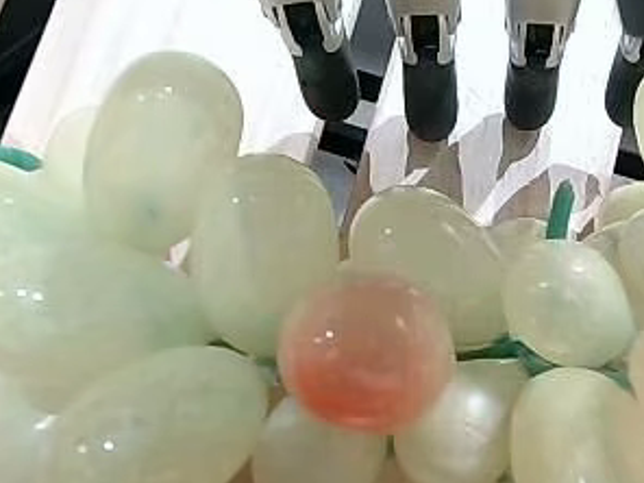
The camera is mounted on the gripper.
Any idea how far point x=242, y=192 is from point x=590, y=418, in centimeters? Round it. About 7 centimeters.
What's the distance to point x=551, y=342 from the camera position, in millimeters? About 106 millimeters.
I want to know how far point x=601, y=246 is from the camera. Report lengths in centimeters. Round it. About 13 centimeters.
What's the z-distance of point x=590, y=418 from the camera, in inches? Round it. About 4 inches.
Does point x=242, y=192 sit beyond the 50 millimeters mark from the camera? Yep.
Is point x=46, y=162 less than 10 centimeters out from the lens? Nope.
